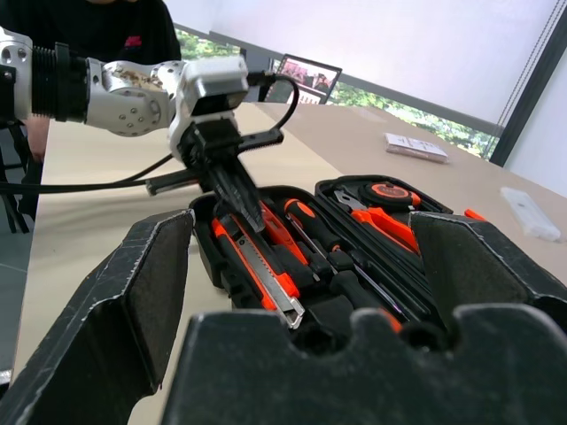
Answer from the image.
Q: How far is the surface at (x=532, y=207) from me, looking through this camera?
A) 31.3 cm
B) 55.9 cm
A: B
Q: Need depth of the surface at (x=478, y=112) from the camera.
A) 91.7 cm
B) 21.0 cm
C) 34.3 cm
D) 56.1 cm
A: A
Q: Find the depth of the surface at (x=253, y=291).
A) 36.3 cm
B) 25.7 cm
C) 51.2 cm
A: B
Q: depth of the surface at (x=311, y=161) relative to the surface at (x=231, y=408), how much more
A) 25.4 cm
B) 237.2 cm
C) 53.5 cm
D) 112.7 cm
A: C
